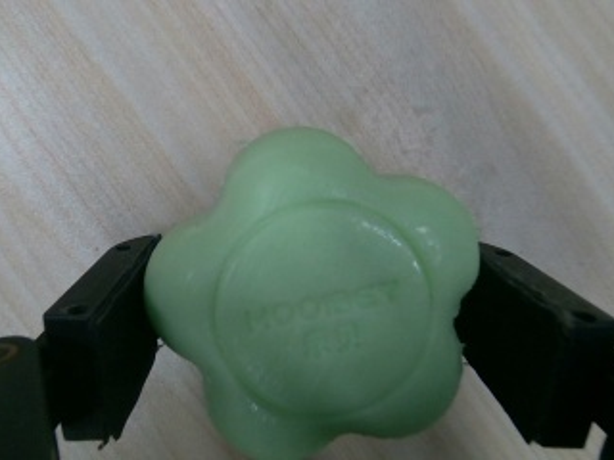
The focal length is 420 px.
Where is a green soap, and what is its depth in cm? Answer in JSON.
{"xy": [307, 282], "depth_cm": 6.4}
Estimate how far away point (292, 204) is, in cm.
6.4
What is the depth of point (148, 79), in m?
0.103
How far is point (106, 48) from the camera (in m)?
0.102
